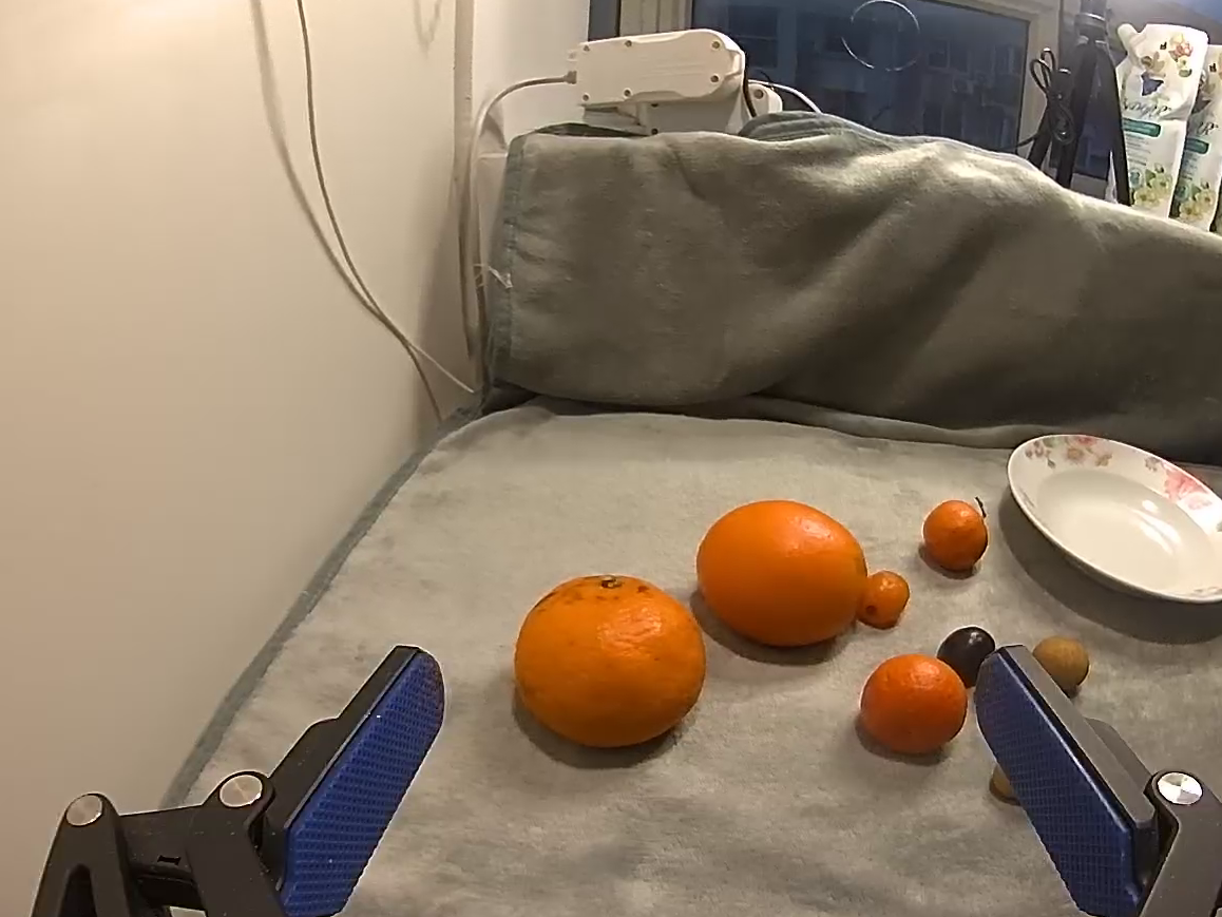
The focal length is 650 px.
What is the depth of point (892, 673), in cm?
22.2
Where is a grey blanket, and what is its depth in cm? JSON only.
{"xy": [766, 909], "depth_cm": 16.9}
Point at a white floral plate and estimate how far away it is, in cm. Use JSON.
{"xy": [1119, 509], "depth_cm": 36.7}
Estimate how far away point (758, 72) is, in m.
1.04
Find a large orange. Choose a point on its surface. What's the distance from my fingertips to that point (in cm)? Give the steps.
Where the fingertips would meet: pixel (707, 632), depth ≈ 13.1 cm
Large orange: pixel (608, 661), depth ≈ 20.6 cm
Forward = object depth − fingertip depth = 20.6 − 13.1 = 7.5 cm
Right of the fingertips ≈ -3.3 cm
Down from the fingertips ≈ 3.1 cm
Total distance = √(forward² + right² + down²) = √(7.5² + (-3.3)² + 3.1²) = 8.8 cm
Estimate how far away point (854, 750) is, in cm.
22.6
